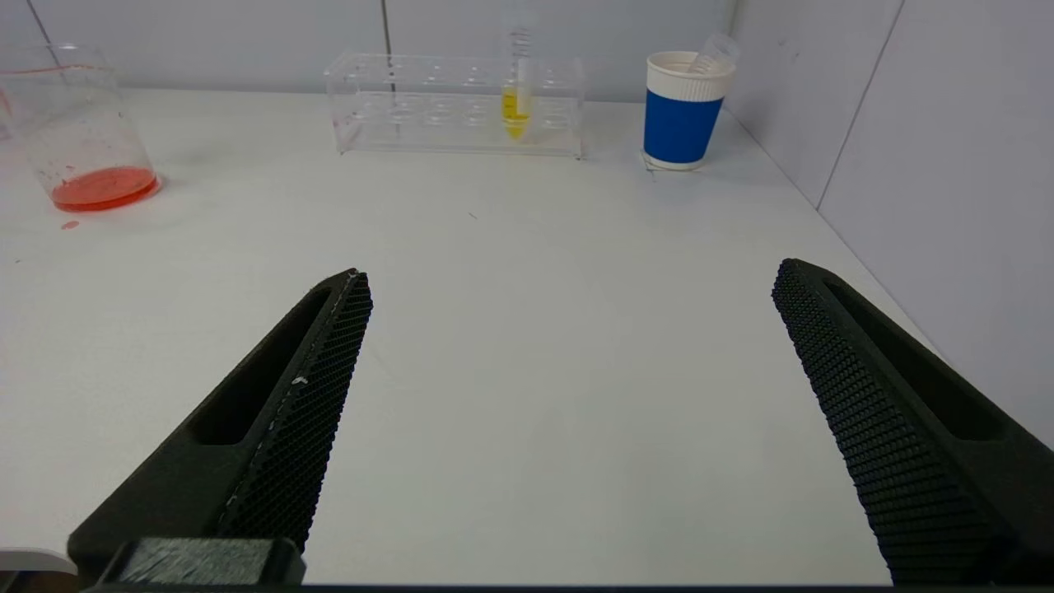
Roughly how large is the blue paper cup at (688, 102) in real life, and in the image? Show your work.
Real span ≈ 11.1 cm
Opposite edges: (686, 169), (691, 52)
Apparent span = sqrt((691 - 686)^2 + (169 - 52)^2) = 117 px
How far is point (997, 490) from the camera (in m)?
0.068
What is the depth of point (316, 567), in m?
0.210
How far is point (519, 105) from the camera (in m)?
0.500
